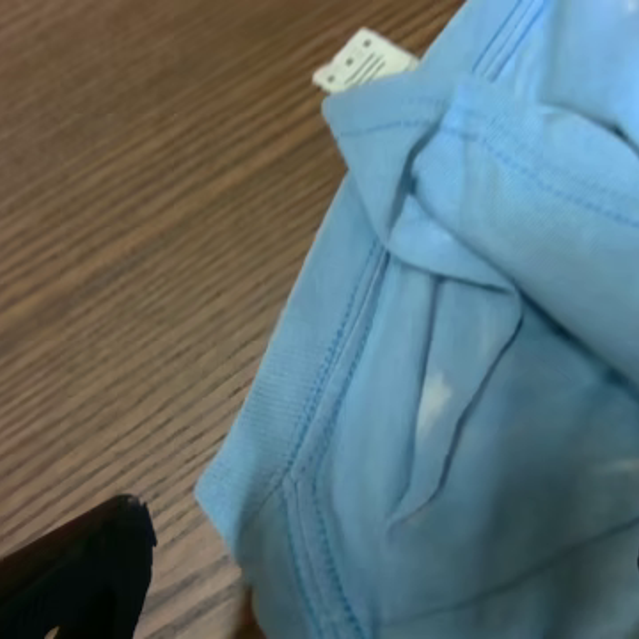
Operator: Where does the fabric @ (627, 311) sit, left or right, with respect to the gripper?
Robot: right
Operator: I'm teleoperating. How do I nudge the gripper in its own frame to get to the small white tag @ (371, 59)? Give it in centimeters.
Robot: left by 0.8 centimeters, then up by 7.0 centimeters, then forward by 12.7 centimeters
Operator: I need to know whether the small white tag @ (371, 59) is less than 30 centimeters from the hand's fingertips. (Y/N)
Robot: Y
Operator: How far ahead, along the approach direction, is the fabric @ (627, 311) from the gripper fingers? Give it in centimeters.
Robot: 5.7 centimeters
